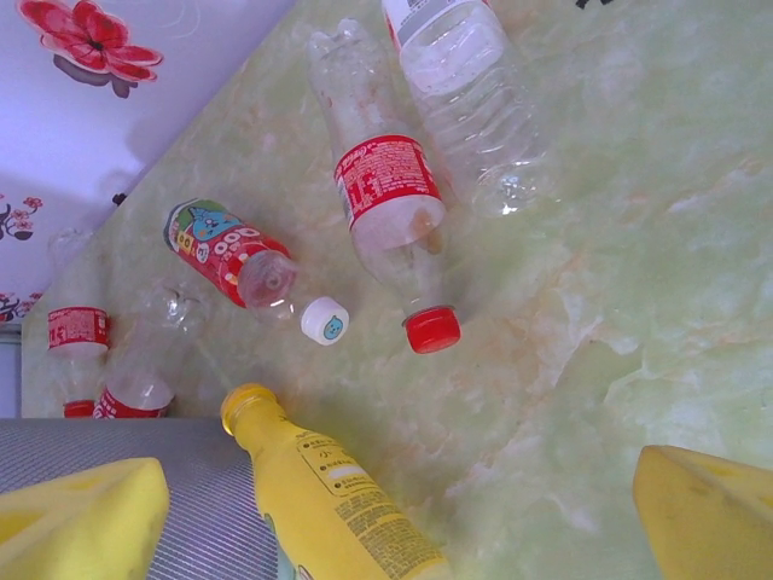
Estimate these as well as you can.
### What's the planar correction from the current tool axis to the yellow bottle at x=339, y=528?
1.1 inches left; 5.9 inches down.

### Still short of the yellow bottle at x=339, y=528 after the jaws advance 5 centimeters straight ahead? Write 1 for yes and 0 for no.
1

